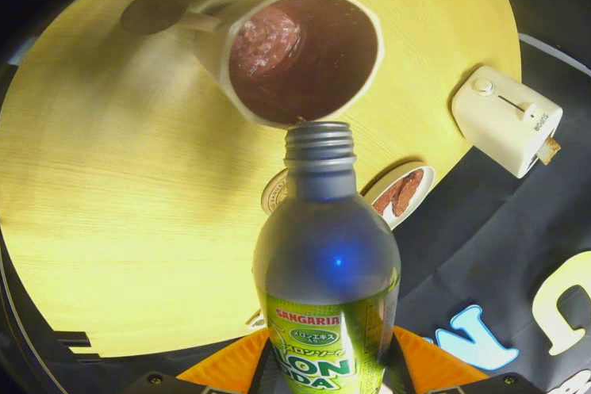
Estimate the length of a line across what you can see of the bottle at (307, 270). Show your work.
True size ~ 5.7 cm
Opposite edges: (253, 270), (399, 270)
Size in the image = 399 - 253 = 146 px
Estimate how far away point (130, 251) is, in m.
0.257
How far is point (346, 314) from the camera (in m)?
0.089
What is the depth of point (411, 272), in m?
0.742
